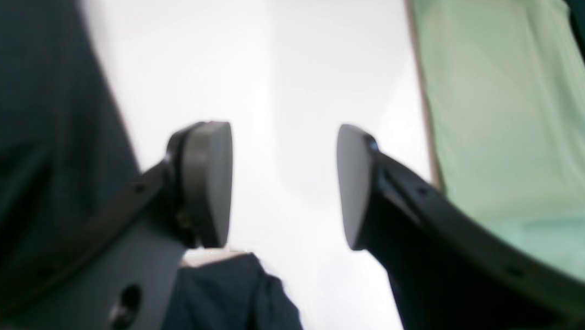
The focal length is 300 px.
From the spot at pixel (462, 92), how far is the spot at pixel (182, 28) (mm)? Just the number. 255
From the spot at pixel (551, 168), how far is the spot at pixel (198, 327) (mm)? Just the number. 363
From the spot at pixel (361, 228), how far is the spot at pixel (19, 33) (mm)? Just the number. 228
the depth at the spot at pixel (551, 168) (mm)? Just the number. 313
Distance of the spot at pixel (198, 327) from the lens (mm)? Just the number. 163
